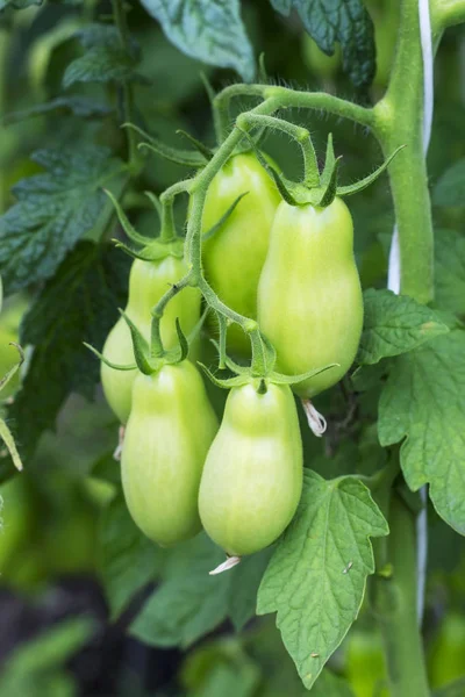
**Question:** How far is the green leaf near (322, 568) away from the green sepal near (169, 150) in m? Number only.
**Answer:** 0.161

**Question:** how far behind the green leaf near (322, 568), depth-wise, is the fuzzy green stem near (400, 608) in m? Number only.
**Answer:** 0.088

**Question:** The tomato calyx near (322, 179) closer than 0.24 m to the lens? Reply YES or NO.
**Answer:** NO.

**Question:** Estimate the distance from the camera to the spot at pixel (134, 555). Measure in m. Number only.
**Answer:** 0.674

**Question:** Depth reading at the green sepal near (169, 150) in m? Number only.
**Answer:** 0.512

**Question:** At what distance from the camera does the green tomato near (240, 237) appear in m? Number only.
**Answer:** 0.493

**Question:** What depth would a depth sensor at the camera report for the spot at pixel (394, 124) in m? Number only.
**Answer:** 0.521

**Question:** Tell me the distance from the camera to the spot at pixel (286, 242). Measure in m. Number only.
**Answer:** 0.464

